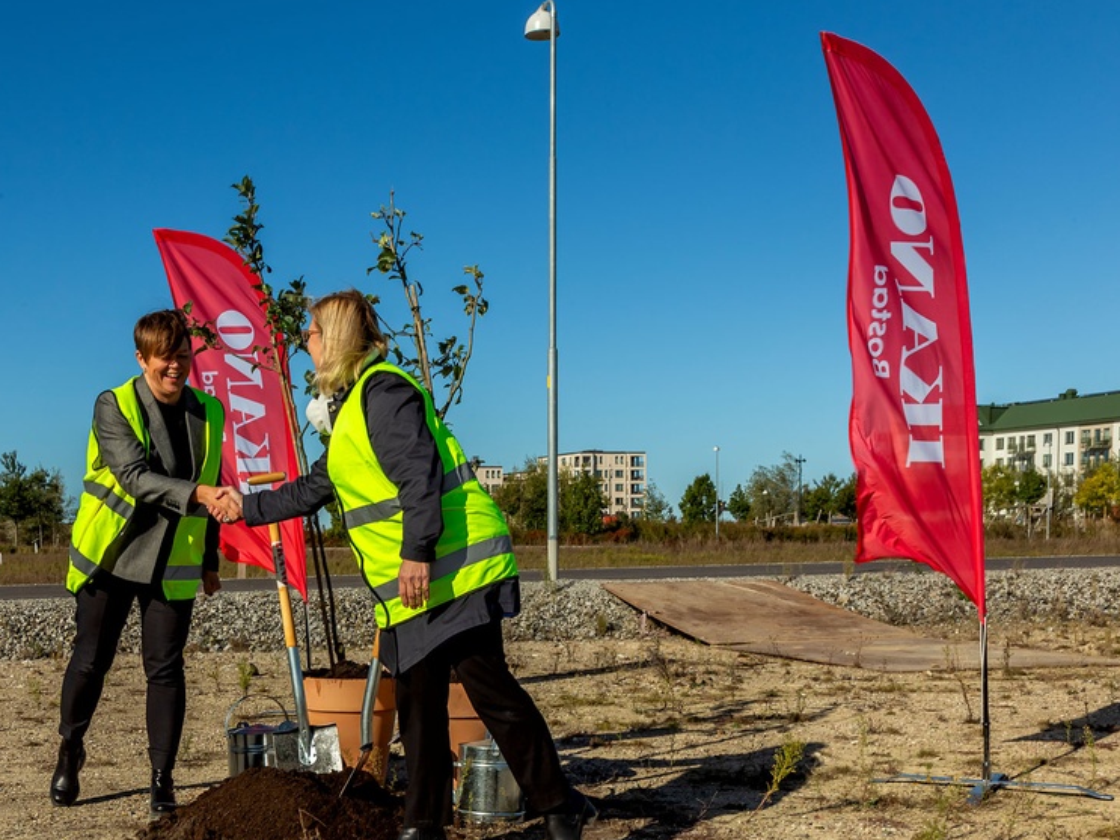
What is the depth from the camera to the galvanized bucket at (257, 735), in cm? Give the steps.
Edge pixels: (260, 694), (260, 768)
Physical span across the view ≈ 29.0 cm
Apparent span = 768 − 694 = 74 px
Focal length ≈ 1260 px
Distance = focal length × physical span / apparent span = 1260 × 29.0 / 74 = 493.8 cm
